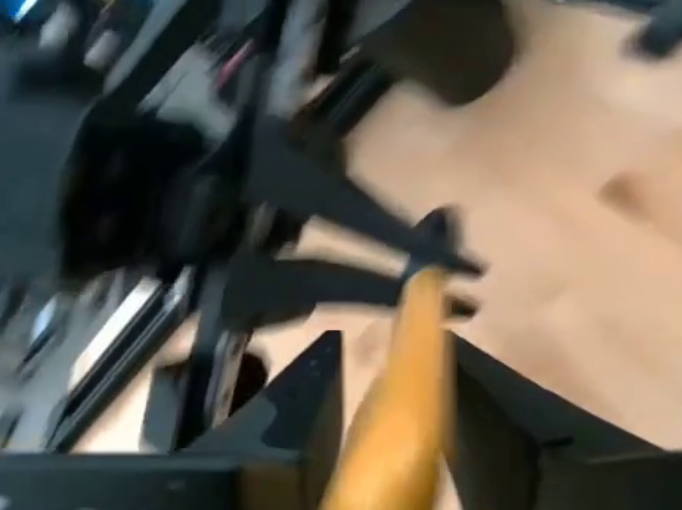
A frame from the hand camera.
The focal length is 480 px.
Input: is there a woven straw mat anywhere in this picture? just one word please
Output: no
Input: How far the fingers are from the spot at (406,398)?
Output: The spot at (406,398) is 1.1 inches away.
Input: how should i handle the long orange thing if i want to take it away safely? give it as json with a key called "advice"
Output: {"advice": "keep a steady hold on it and make sure the other gripper's black fingers have let go of its tip before pulling it away"}
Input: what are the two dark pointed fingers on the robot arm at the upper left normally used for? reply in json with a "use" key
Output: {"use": "gripping and holding objects"}
